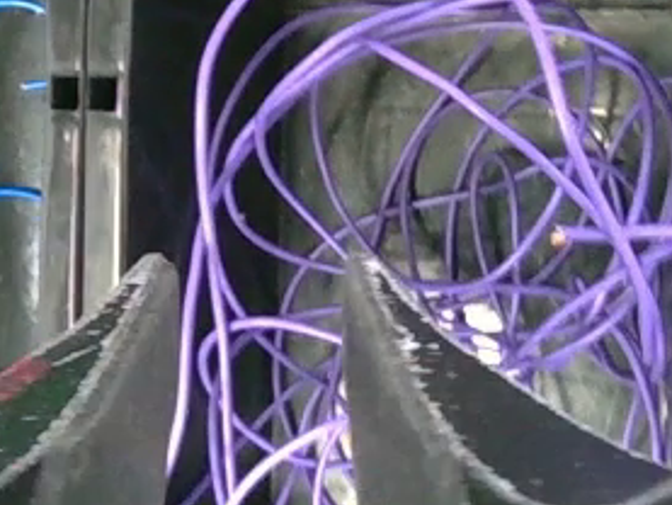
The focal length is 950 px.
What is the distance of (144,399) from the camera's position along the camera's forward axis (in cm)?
11.4

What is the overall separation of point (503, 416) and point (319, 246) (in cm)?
16.2

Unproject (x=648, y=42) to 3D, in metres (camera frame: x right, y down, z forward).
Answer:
(0.071, -0.048, 0.214)

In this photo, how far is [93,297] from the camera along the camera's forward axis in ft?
0.604

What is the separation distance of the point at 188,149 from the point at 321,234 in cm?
6.0

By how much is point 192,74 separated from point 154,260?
2.58 inches

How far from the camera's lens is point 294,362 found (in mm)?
252

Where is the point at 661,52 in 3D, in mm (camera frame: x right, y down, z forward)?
(73, -45, 214)

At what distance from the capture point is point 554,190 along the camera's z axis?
0.228m

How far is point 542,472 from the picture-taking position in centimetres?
7.4

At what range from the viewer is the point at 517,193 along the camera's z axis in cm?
23.1

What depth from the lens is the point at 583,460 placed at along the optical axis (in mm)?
77

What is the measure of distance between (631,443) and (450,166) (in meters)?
0.076

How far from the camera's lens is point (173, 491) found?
0.693 ft

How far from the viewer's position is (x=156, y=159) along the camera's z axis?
187mm

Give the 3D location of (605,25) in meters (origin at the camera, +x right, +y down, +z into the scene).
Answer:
(0.062, -0.052, 0.217)
